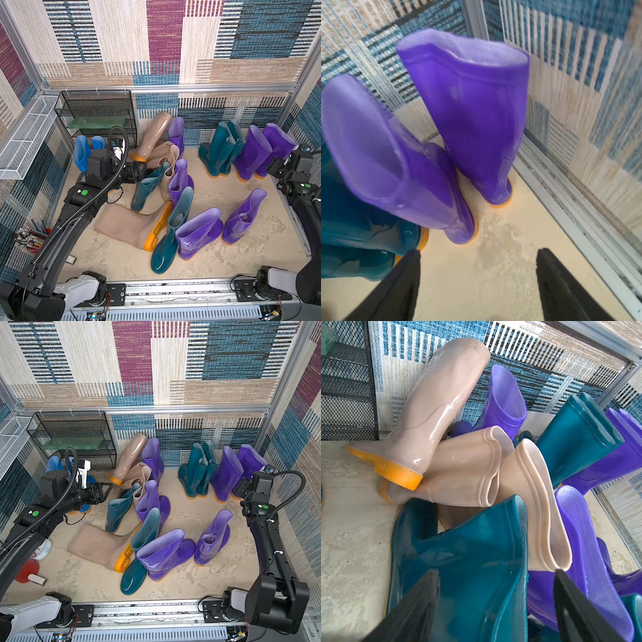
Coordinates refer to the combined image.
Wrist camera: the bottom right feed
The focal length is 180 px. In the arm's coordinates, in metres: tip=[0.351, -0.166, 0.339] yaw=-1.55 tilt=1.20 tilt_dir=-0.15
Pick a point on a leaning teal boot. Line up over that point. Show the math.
Leaning teal boot: pixel (471, 557)
Going straight down, the gripper lands at: (427, 620)
Gap right in the image ≈ 0.022 m
Gap up in the image ≈ 0.053 m
Image right, in the arm's axes = (cos(yaw), sin(yaw)) = (cos(-1.55), sin(-1.55)) = (0.021, -1.000)
Image up, in the arm's axes = (-sin(yaw), cos(yaw)) = (1.000, 0.021)
Move = gap right * image right + gap up * image up = 0.022 * (0.021, -1.000) + 0.053 * (1.000, 0.021) = (0.053, -0.021) m
Goal = tip + move = (0.351, -0.166) + (0.053, -0.021) = (0.404, -0.187) m
Length of the move = sqrt(0.053^2 + (-0.021)^2) = 0.057 m
Already lined up (within 0.02 m)? 0.057 >= 0.02, so no
